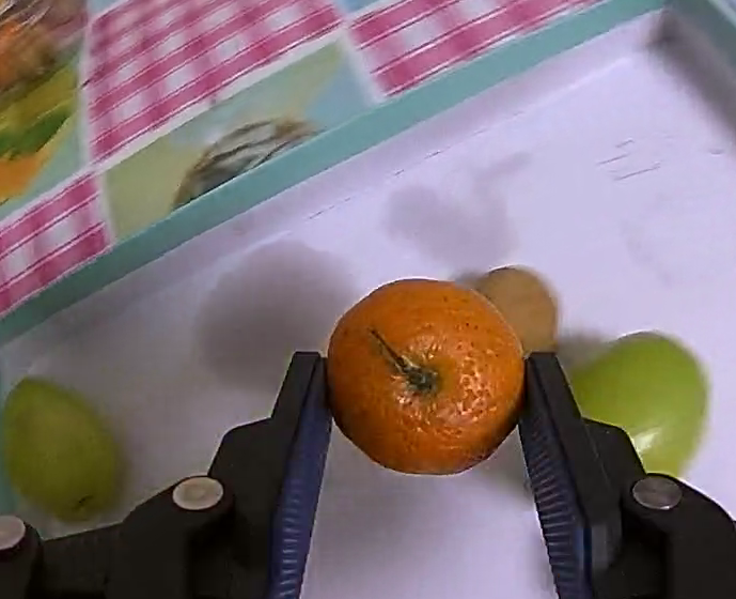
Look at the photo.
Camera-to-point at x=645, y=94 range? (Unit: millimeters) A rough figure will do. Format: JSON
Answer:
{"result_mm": 204}
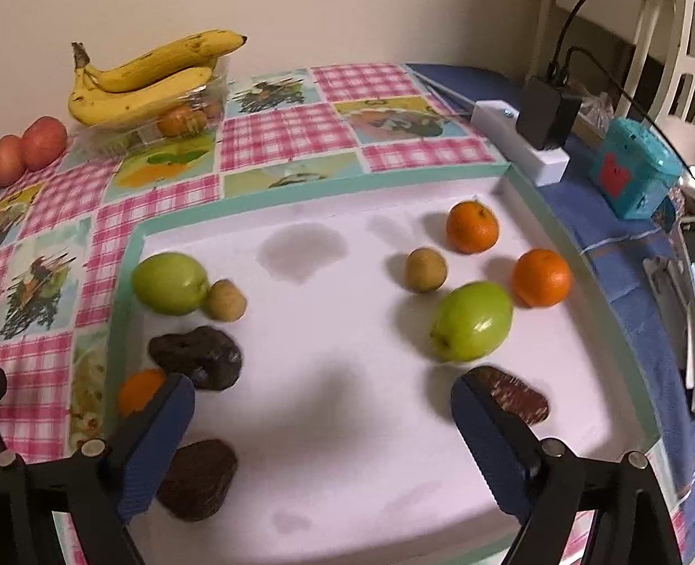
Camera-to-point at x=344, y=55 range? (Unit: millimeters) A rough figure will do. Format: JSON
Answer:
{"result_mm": 425}
